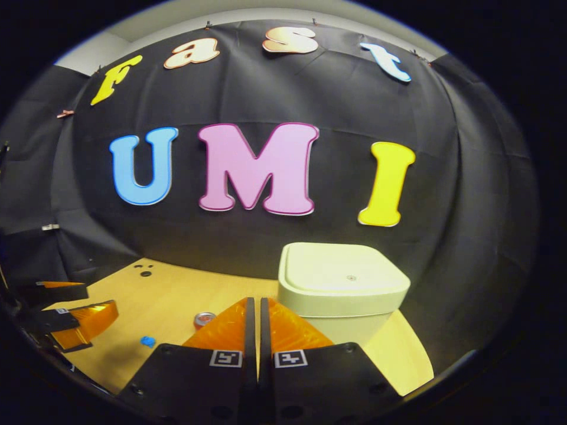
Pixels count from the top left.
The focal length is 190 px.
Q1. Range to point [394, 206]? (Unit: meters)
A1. Its depth is about 0.560 m.

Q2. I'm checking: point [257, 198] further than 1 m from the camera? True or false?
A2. false

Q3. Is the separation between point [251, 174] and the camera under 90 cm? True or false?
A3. true

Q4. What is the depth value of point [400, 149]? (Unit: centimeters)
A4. It's about 49.1 cm away.

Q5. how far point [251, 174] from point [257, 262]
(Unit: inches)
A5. Approximately 14.4 in.

